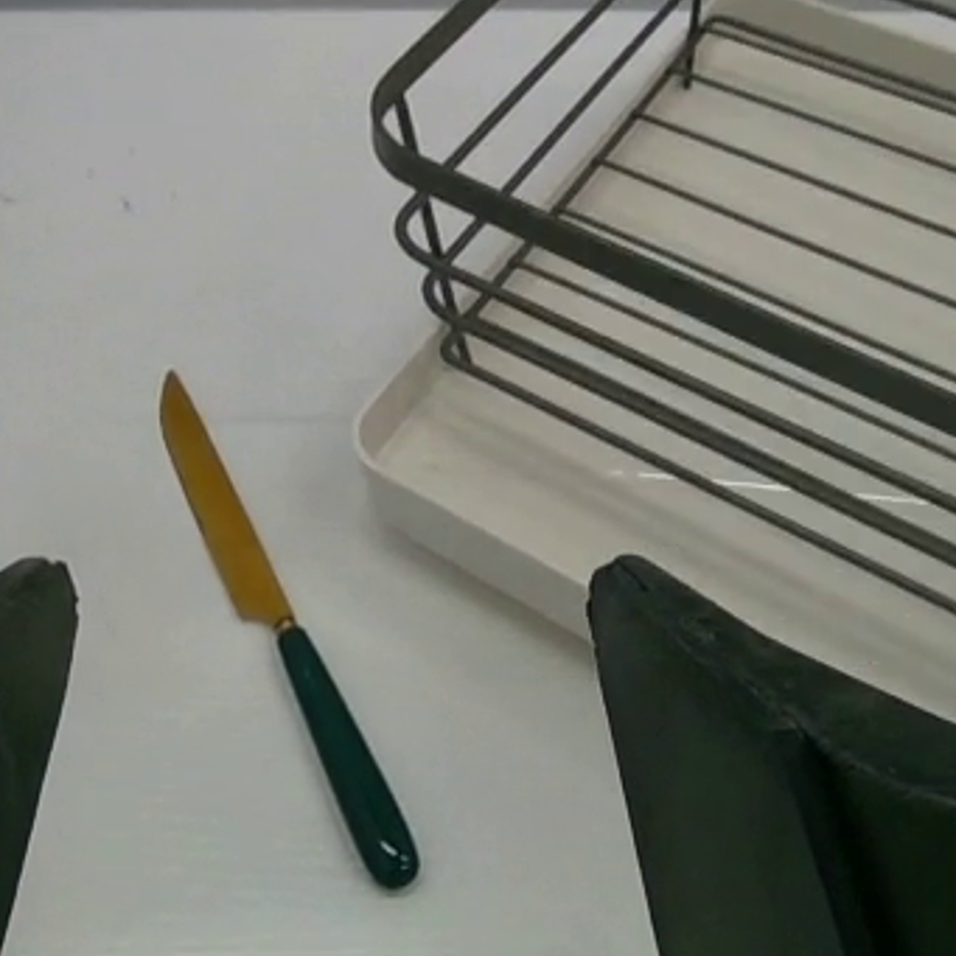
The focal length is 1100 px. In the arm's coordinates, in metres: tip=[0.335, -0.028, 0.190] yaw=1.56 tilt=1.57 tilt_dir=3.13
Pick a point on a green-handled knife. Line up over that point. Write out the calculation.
Green-handled knife: at (360, 789)
Spot straight below the gripper: (366, 932)
Offset right in the image ≈ -0.001 m
Offset up in the image ≈ 0.035 m
Image right, in the arm's axes = (cos(yaw), sin(yaw)) = (cos(1.56), sin(1.56)) = (0.011, 1.000)
Image up, in the arm's axes = (-sin(yaw), cos(yaw)) = (-1.000, 0.011)
Move = offset right × image right + offset up × image up = -0.001 × (0.011, 1.000) + 0.035 × (-1.000, 0.011) = (-0.035, -0.001) m
Goal = tip + move = (0.335, -0.028) + (-0.035, -0.001) = (0.300, -0.029) m
Distance to move = √((-0.035)² + (-0.001)²) = 0.035 m
Lined up before the move (within 0.02 m)? 0.035 ≥ 0.02, so no
